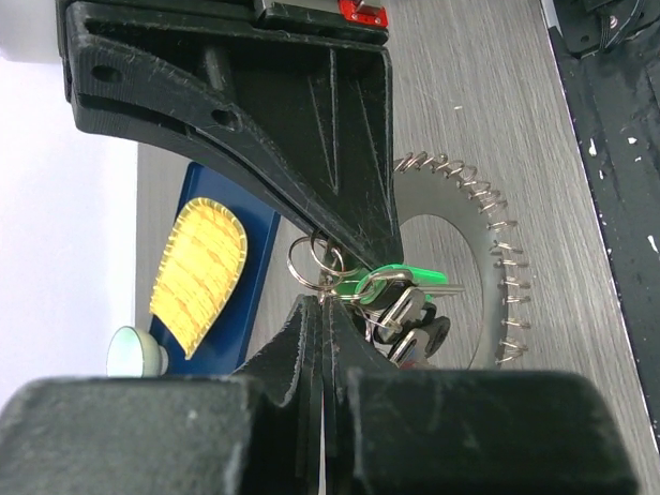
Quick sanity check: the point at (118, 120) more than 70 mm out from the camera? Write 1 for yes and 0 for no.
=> 1
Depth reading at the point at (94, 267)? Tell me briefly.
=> Approximately 730 mm.
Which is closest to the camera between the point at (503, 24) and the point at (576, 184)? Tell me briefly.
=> The point at (576, 184).
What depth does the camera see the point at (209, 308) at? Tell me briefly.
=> Depth: 596 mm.
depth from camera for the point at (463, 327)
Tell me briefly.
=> I'd say 408 mm.
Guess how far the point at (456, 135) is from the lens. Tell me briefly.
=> Around 441 mm.
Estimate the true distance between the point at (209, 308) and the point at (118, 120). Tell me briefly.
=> Around 487 mm, point to point.
